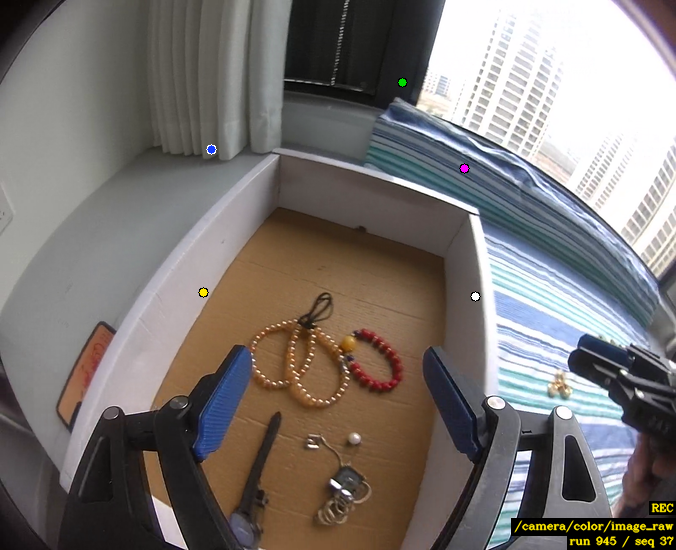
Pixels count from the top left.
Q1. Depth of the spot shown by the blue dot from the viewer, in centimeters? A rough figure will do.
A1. around 47 centimeters

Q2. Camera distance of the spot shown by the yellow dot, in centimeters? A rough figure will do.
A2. around 28 centimeters

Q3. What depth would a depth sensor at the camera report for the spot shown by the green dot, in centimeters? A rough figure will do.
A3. around 46 centimeters

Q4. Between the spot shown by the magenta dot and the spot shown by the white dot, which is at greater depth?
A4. the spot shown by the magenta dot

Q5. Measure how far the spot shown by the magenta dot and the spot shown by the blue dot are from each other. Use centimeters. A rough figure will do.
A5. around 54 centimeters

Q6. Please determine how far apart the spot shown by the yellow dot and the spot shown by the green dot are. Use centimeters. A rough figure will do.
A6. around 59 centimeters

